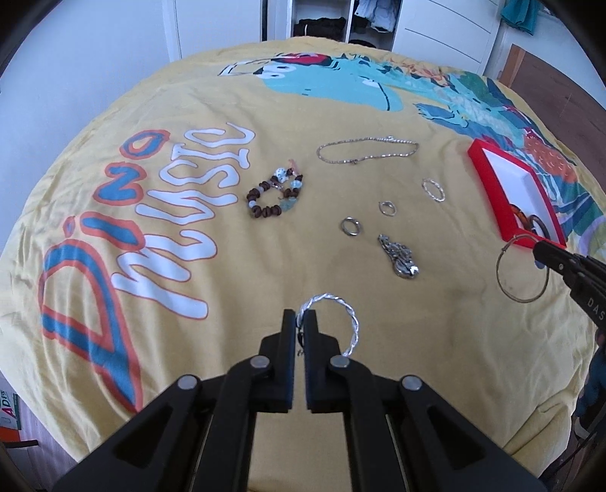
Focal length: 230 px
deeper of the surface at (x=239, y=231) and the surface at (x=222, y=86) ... the surface at (x=222, y=86)
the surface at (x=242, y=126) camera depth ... 316 mm
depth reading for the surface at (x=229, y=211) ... 226 mm
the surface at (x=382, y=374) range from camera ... 156 mm
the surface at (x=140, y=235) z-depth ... 197 mm
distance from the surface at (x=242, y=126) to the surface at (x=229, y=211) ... 175 mm
